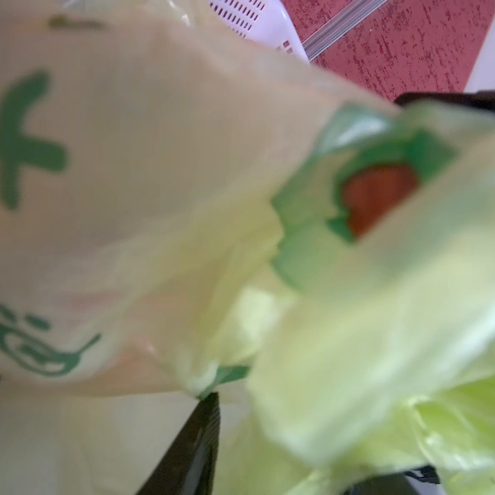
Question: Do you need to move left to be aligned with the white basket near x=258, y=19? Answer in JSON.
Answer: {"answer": true}

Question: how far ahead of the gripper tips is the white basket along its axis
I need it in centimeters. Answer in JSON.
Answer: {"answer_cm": 41.3}

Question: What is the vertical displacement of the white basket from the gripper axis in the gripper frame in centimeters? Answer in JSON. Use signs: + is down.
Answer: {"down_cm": -17.5}

